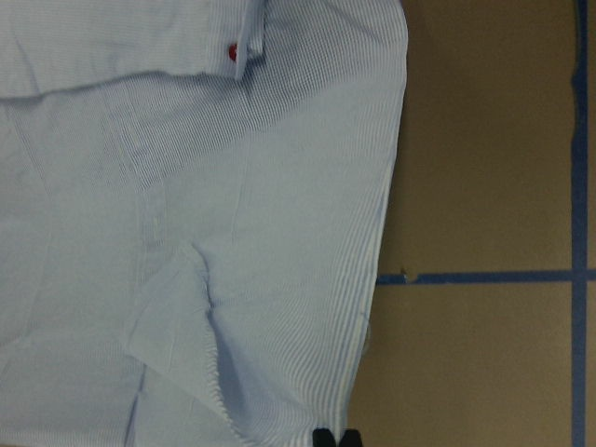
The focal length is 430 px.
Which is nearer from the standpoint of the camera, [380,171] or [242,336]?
[242,336]

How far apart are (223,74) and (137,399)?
0.914 ft

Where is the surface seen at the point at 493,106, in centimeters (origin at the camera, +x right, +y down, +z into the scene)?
(13.6, -8.1, 30.2)

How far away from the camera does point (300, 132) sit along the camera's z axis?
0.33m

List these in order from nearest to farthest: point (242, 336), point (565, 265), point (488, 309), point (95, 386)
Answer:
point (242, 336)
point (565, 265)
point (488, 309)
point (95, 386)

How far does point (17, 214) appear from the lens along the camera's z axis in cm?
40.6

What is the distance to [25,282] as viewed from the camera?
1.333ft

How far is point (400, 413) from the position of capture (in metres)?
0.41

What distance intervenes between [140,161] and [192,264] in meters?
0.10

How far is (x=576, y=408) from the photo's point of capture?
0.35 m

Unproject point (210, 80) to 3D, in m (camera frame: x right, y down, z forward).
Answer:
(-0.069, -0.111, 0.336)

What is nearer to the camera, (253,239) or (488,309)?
(253,239)

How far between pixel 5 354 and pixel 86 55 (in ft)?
0.94

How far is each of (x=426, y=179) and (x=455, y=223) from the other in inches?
1.68

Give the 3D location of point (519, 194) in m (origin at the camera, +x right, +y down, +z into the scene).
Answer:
(0.162, -0.021, 0.316)

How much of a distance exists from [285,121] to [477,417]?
0.31m

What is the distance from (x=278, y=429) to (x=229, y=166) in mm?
208

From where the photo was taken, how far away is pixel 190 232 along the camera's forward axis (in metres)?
0.35

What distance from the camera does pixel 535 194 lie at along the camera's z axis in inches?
12.30

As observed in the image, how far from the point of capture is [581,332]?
0.33m

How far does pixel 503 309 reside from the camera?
34.7 cm

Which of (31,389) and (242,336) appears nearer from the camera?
(242,336)

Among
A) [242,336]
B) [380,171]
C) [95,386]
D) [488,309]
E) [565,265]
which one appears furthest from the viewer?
[95,386]
